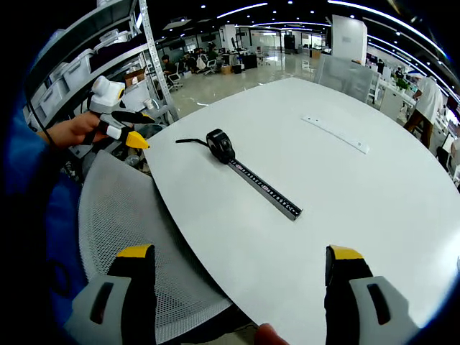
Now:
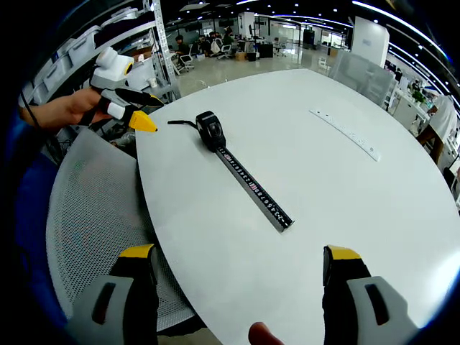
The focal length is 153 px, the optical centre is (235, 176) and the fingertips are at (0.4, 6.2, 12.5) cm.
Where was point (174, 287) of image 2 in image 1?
[209, 285]
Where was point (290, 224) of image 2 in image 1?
[299, 213]
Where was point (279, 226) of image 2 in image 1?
[291, 216]
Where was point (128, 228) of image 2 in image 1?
[157, 236]
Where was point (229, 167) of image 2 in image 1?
[242, 175]
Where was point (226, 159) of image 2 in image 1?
[238, 168]
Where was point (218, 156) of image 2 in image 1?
[230, 167]
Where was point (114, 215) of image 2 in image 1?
[141, 225]
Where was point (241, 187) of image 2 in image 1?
[254, 190]
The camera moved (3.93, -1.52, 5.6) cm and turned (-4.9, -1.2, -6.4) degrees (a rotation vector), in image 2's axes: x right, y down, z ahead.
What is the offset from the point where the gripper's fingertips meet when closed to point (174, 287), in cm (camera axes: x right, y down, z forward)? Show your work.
Same point in image 1: (209, 285)
Lens distortion: too large to triangulate
Depth by eye ≈ 20.5 cm
Right of the camera ≈ -11.0 cm
Down from the camera ≈ 20.1 cm
From the fingertips = (right, down, depth) - fingertips = (-11.0, 20.1, 20.5) - (0.4, 6.2, 12.5) = (-11.4, 13.9, 8.0) cm
Would closing now pinch that exact spot? no
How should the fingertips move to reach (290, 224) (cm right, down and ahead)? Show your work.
Same point in image 1: (299, 213)
Lens distortion: small
Corrected for the turn = (299, 213) rotated by (4.9, 1.2, 6.4) degrees = (298, 207)
Disparity in y = 207 - 224 = -17 px
Pixels from centre = 207 - 176 = 31 px
Depth = (focal length * move down - pixels from centre * move ahead) / disparity = (153 * (-1.52) - 31 * 5.6) / (-17) = (-232.56 - 173.6) / (-17) = -406.16 / (-17) = 23.9 cm
Right of the camera ≈ 9.3 cm
Down from the camera ≈ 8.2 cm
From the fingertips = (right, down, depth) - fingertips = (9.3, 8.2, 23.9) - (0.4, 6.2, 12.5) = (8.9, 2.0, 11.4) cm
Would closing now pinch that exact spot? no
